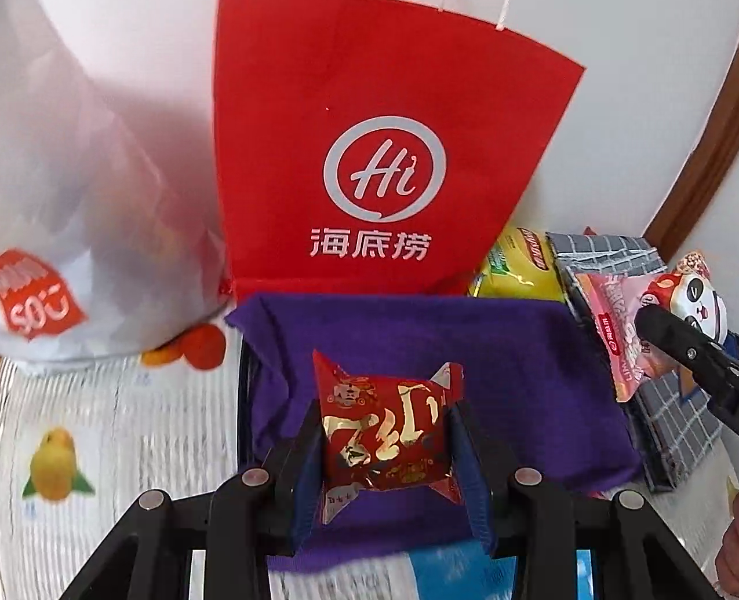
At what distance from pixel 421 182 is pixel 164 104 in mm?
239

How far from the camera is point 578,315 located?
356mm

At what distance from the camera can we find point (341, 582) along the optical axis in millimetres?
183

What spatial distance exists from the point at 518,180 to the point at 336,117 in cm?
14.3

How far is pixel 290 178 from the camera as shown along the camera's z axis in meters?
0.221

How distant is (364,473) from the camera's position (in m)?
0.092

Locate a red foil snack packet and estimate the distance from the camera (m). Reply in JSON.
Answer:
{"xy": [384, 427], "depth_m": 0.097}

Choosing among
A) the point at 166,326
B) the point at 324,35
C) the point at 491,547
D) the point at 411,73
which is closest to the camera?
the point at 491,547

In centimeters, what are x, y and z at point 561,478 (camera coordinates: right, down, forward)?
(16.6, 15.4, 25.0)

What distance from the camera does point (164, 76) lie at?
22.7 cm

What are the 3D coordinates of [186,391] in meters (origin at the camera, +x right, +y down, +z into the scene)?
(-0.150, 0.073, 0.257)

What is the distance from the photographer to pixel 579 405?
293 mm

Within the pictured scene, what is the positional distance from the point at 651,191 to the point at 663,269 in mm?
161

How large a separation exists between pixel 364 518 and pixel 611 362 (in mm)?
189

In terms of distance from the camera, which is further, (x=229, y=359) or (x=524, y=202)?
(x=524, y=202)

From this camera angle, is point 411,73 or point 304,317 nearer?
point 411,73

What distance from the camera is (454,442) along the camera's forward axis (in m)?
0.097

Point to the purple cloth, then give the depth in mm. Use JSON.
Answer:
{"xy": [541, 380], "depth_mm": 313}

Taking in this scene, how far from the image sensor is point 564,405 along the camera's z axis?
296 millimetres
